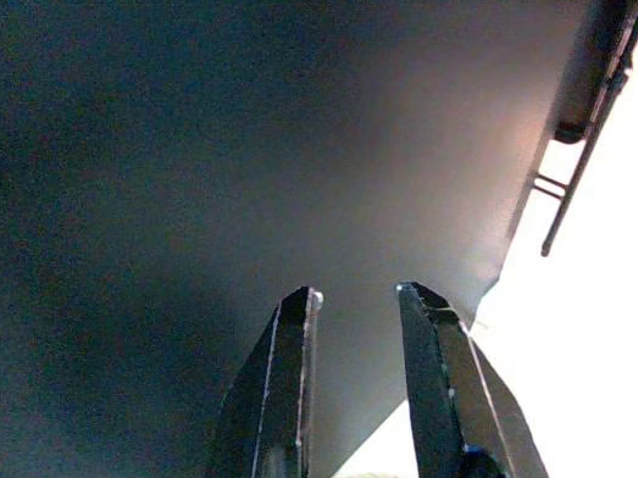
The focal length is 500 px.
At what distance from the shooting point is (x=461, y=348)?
3.32 inches

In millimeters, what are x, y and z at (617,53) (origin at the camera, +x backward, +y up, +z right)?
(-872, 331, 531)

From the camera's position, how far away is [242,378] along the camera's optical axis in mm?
79

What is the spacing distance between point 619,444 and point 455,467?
1.041 m

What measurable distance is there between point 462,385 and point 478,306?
1082mm

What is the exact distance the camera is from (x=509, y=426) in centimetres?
7.3

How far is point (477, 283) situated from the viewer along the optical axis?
3.195ft

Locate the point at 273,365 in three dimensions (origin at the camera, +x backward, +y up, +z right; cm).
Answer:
(-7.9, -2.0, -0.7)

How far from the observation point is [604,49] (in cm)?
85.0

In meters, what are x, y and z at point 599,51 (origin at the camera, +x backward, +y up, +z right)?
(-0.855, 0.326, 0.488)

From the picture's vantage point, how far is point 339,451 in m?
0.796

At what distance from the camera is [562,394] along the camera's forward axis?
3.198ft

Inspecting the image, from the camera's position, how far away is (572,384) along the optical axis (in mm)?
990

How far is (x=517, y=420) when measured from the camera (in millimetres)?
75
